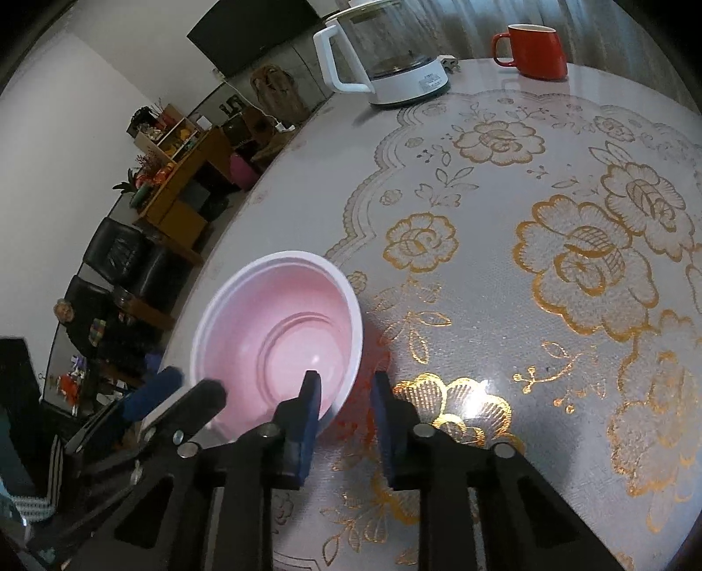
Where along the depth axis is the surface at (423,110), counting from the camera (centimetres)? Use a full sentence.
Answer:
The distance from the camera to the surface at (423,110) is 27.0 cm.
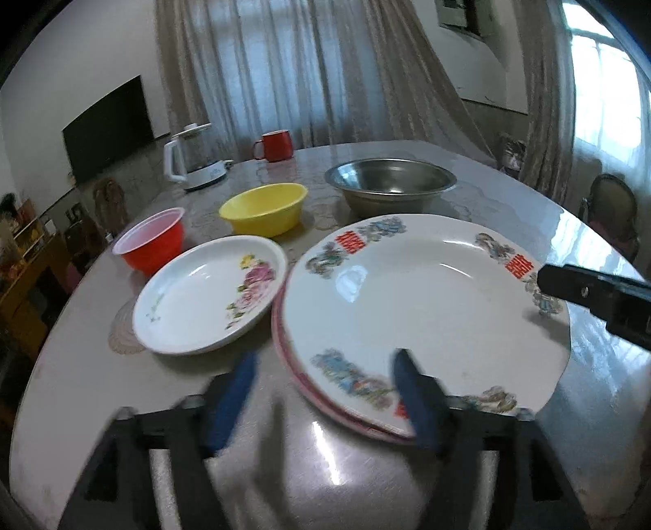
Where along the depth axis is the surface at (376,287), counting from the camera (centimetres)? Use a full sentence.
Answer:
The distance from the camera to the surface at (376,287) is 19.3 cm.
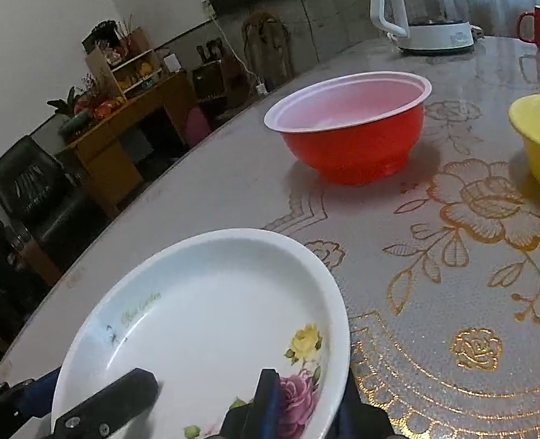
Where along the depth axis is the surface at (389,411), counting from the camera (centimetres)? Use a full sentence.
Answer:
The distance from the camera to the surface at (389,411) is 10.9 cm.
